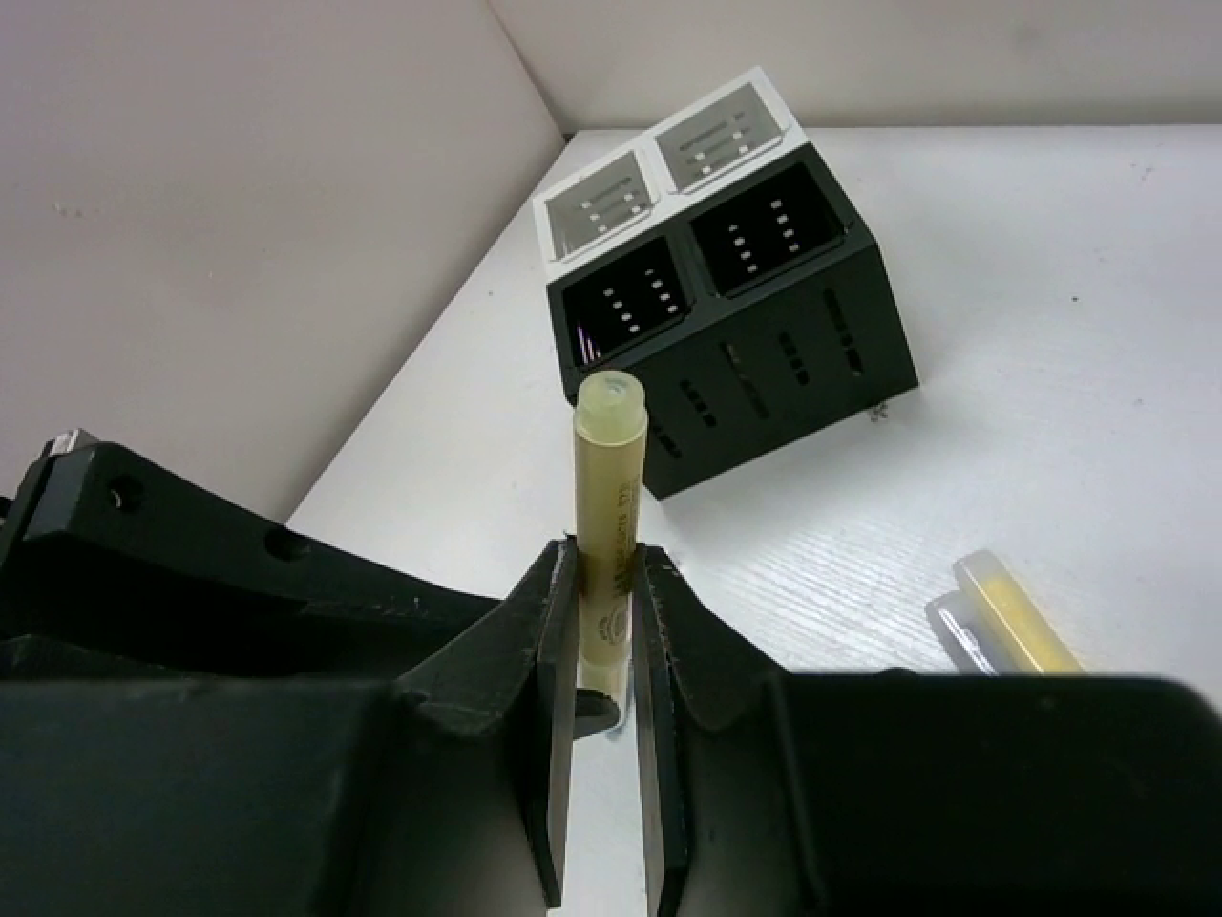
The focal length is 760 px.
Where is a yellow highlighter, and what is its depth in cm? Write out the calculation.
Position in the image: (1007, 612)
Opposite edges: (996, 635), (1033, 605)
Size in the image = √((1033 − 996)² + (635 − 605)²) = 48 px
Physical size ≈ 2.3 cm
Distance = focal length × physical size ÷ size in the image = 760 × 2.3 ÷ 48 = 36.4 cm
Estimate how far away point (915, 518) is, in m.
0.433
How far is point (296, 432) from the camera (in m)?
0.744
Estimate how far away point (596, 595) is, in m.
0.144
